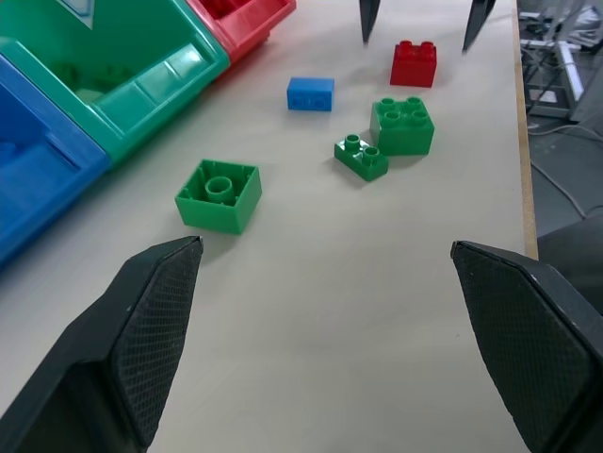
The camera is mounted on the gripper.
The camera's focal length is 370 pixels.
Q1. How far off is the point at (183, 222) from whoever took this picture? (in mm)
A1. 187 mm

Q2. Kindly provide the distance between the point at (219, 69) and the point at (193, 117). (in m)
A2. 0.037 m

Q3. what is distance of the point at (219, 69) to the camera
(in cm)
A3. 24.9 cm

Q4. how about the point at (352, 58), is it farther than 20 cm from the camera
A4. yes

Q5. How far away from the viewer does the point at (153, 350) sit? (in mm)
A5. 69 mm

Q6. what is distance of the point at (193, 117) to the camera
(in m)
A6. 0.259 m

